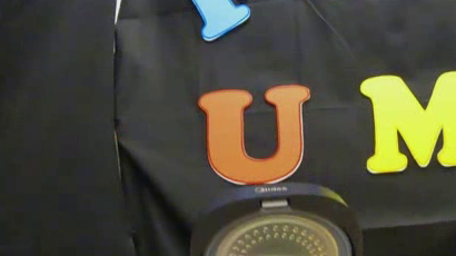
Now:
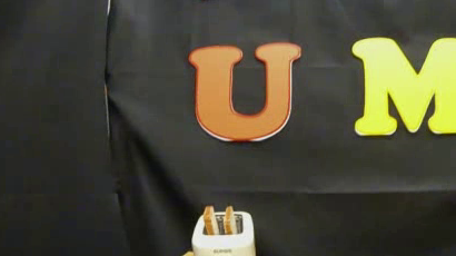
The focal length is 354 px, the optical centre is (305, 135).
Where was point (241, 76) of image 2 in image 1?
[252, 120]
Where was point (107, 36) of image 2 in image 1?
[114, 80]
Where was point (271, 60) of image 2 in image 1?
[281, 103]
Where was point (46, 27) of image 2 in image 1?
[52, 71]
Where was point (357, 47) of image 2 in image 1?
[365, 86]
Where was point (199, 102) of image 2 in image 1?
[211, 147]
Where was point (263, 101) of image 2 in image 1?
[275, 144]
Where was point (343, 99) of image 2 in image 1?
[353, 139]
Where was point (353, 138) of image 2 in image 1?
[365, 176]
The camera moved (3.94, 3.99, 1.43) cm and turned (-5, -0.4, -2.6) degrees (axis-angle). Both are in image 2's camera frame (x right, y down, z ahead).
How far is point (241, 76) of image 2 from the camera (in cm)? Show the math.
In image 1: (252, 120)
Lens distortion: too large to triangulate
Estimated depth ~ 96.0 cm
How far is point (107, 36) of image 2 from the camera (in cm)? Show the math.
In image 1: (114, 80)
Lens distortion: too large to triangulate
Estimated depth ~ 93.3 cm
